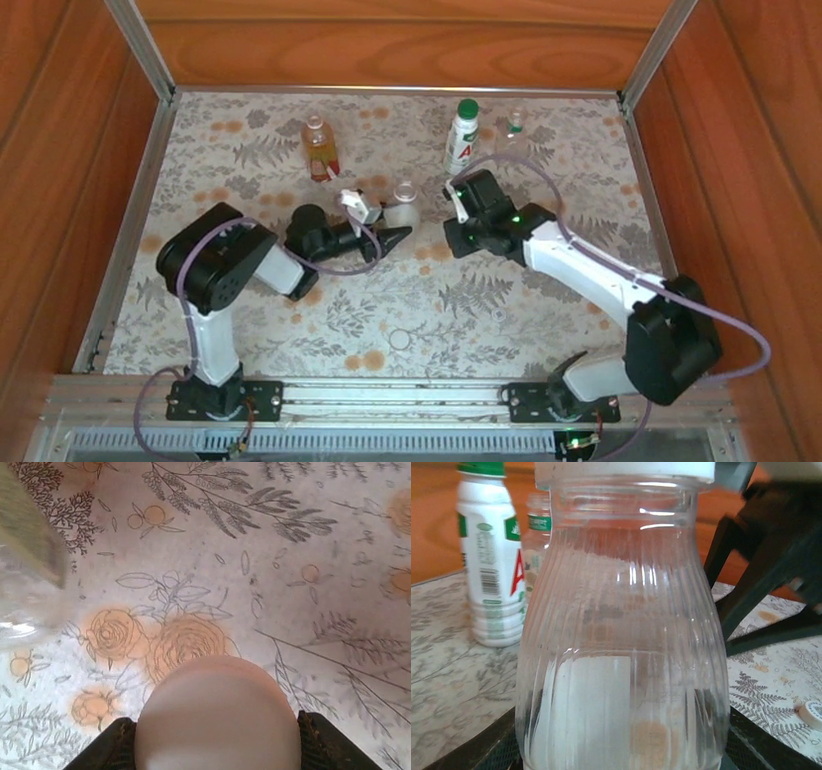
Between the surface at (127, 555) and the surface at (114, 749), which is nearer the lens? The surface at (114, 749)
What is the distance between the camera and the surface at (10, 712)? Around 20.3 cm
i need the depth for the pale cap near (218, 740) Around 8.7 cm
Looking at this photo, is the surface at (67, 750) or the surface at (225, 714) farther from where the picture was taken? The surface at (67, 750)
